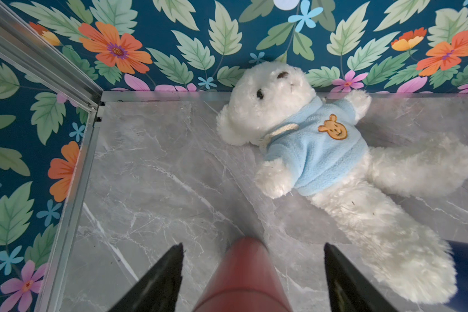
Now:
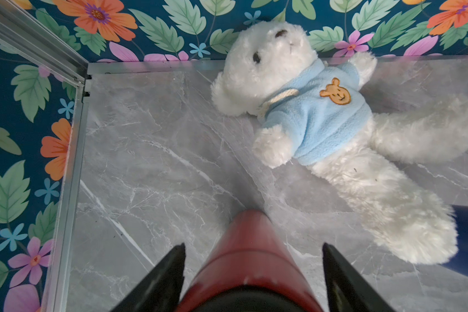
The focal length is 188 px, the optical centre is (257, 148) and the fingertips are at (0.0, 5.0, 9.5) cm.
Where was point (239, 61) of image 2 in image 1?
[244, 96]
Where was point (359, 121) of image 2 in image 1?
[356, 155]
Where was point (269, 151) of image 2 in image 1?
[270, 183]
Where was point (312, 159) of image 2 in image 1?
[311, 190]
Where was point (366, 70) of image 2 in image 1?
[362, 107]
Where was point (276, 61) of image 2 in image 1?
[278, 98]
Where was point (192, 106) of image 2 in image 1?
[197, 133]
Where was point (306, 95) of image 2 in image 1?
[305, 130]
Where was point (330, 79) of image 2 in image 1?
[327, 115]
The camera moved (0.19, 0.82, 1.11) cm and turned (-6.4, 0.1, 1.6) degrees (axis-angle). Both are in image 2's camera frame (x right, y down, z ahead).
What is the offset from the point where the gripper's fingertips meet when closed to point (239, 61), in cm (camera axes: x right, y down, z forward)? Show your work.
In image 1: (244, 96)
Lens distortion: small, but non-square pixels can throw off triangulation
Estimated depth ≈ 22.6 cm
Right of the camera ≈ -2.1 cm
Down from the camera ≈ -9.8 cm
Offset = (right, down, depth) - fingertips = (-2.1, -9.8, 22.6) - (0.0, 5.0, 9.5) = (-2.1, -14.8, 13.1) cm
Between the fingers? no
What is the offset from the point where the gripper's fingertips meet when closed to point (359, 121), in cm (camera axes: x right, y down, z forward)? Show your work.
In image 1: (356, 155)
Lens distortion: small, but non-square pixels can throw off triangulation
Estimated depth ≈ 20.3 cm
Right of the camera ≈ 11.1 cm
Down from the camera ≈ -2.7 cm
Offset = (right, down, depth) - fingertips = (11.1, -2.7, 20.3) - (0.0, 5.0, 9.5) = (11.1, -7.7, 10.8) cm
Between the fingers? no
